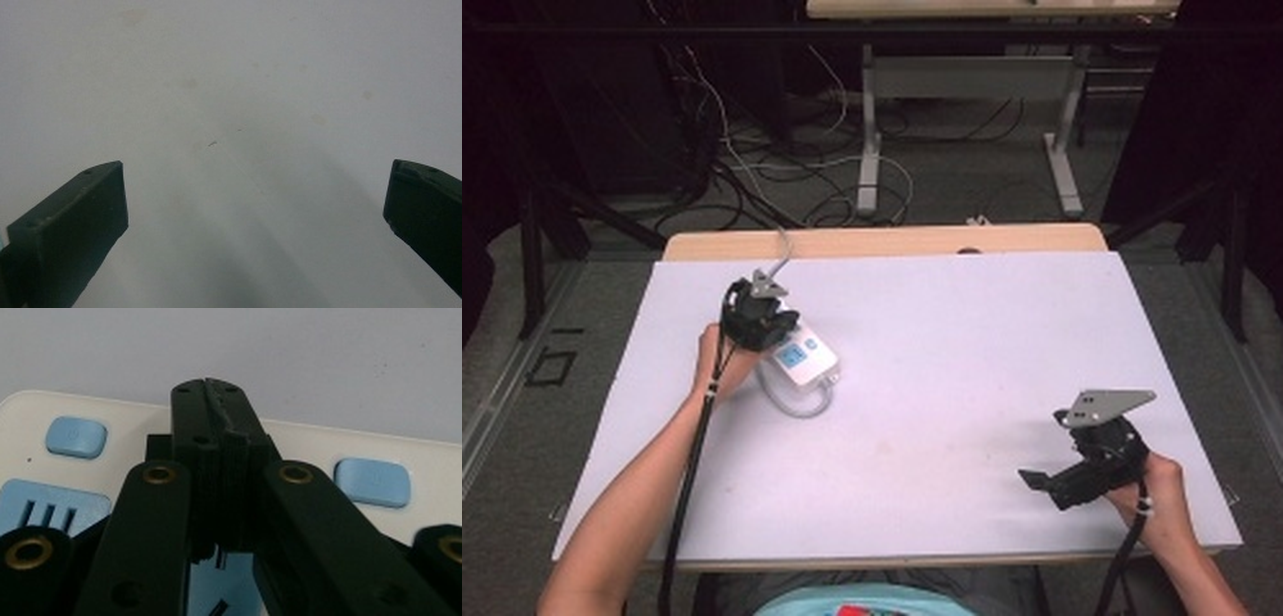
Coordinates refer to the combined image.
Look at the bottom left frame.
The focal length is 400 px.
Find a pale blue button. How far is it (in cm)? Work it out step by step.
Position in the image: (77, 435)
Endpoints: (73, 455), (79, 419)
Apparent size = √((79 - 73)² + (455 - 419)²) = 36 px
Actual size ≈ 1.1 cm
Depth = focal length × actual size / apparent size = 400 × 1.1 / 36 = 12.2 cm
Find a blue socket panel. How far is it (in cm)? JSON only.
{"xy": [54, 514], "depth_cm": 11.0}
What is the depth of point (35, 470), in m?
0.118
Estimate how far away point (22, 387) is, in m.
0.170
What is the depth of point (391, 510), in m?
0.101
